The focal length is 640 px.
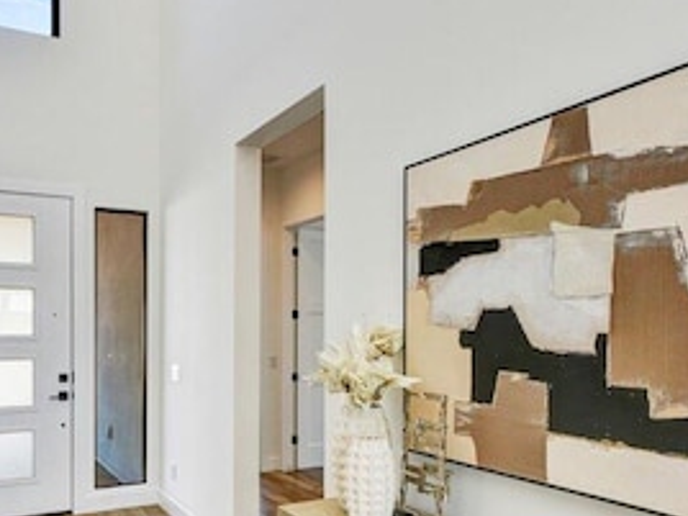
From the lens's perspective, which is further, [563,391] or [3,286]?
[3,286]

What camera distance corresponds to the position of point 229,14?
383 centimetres

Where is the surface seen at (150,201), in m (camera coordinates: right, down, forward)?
(-1.52, -0.41, 4.94)

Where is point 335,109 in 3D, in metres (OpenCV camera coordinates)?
(-0.05, -0.58, 2.69)

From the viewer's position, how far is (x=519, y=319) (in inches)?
66.7

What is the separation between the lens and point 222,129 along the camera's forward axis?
12.6 ft

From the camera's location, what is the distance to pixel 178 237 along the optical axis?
4.50 metres

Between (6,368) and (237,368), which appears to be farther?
(6,368)

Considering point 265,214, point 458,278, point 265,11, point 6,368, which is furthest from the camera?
point 265,214

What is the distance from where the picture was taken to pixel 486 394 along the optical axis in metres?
1.79

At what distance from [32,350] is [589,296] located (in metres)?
4.03

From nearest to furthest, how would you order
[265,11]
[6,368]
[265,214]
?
1. [265,11]
2. [6,368]
3. [265,214]

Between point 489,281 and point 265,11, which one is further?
point 265,11

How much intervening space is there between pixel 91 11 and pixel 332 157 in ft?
10.5

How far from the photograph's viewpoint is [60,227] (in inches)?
180

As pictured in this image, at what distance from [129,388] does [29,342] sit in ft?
2.71

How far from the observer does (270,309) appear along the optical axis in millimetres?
6030

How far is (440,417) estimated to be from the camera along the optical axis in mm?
1938

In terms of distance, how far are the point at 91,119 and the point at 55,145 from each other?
1.10 ft

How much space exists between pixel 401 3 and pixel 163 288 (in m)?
3.12

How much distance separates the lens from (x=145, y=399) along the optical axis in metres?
4.73

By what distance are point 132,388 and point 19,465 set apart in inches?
37.7

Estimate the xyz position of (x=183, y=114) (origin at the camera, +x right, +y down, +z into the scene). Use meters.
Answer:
(-1.13, -0.96, 4.50)
